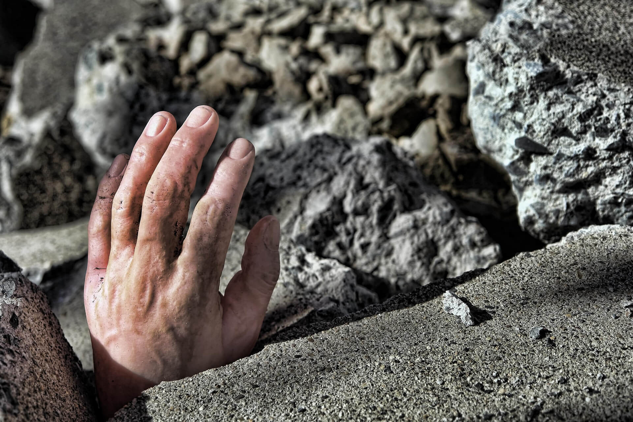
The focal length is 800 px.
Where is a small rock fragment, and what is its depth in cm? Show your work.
Pixel: (225, 74)
Edge pixels: (198, 80), (254, 68)
Span in pixels = sqrt((254 - 198)^2 + (80 - 68)^2) = 57 px
True span ≈ 6.6 cm
Depth = focal length * true span / span in pixels = 800 * 6.6 / 57 = 92.6 cm
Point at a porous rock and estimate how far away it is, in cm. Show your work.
Pixel: (365, 211)
Edge pixels: (255, 167), (496, 260)
Span in pixels = sqrt((496 - 255)^2 + (260 - 167)^2) = 258 px
True span ≈ 20.6 cm
Depth = focal length * true span / span in pixels = 800 * 20.6 / 258 = 63.9 cm
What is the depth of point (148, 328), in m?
0.499
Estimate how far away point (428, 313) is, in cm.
52.5
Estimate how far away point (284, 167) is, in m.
0.683
